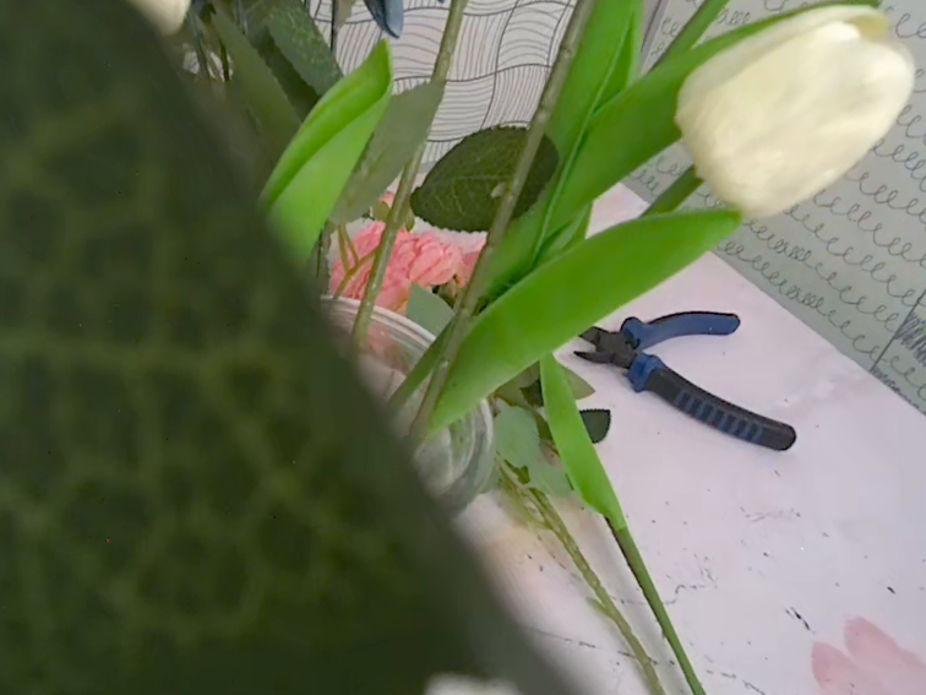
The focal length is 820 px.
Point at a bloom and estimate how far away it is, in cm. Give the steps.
Location: (793, 104)
Opposite edges: (755, 34), (841, 174)
Apparent size = √((841 − 755)² + (174 − 34)²) = 164 px
Physical size ≈ 3.2 cm
Depth = focal length × physical size ÷ apparent size = 820 × 3.2 ÷ 164 = 16.0 cm
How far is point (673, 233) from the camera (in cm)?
19.2
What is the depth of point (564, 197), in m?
0.227
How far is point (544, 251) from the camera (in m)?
0.232
